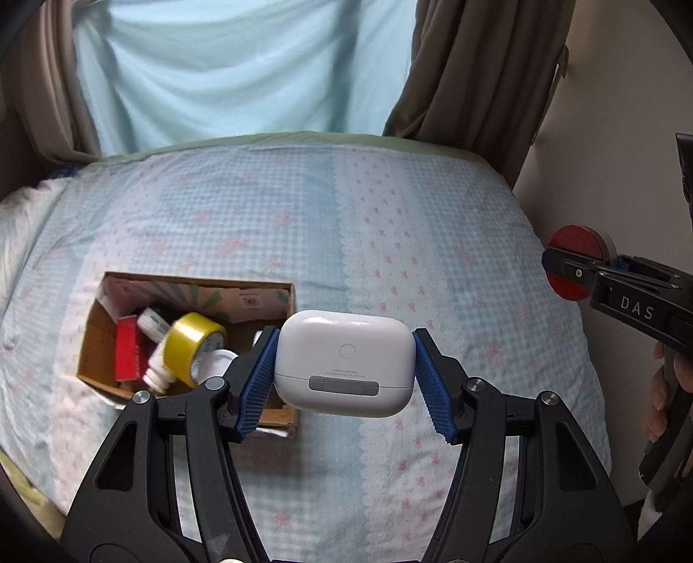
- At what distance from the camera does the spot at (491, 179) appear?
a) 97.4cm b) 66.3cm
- b
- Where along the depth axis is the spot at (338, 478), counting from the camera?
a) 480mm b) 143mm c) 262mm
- c
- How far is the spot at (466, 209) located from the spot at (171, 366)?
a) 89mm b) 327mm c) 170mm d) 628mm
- d
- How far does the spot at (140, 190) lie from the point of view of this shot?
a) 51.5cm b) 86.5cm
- a
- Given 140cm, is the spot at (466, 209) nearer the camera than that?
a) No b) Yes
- b
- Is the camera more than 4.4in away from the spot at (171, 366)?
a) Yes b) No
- a
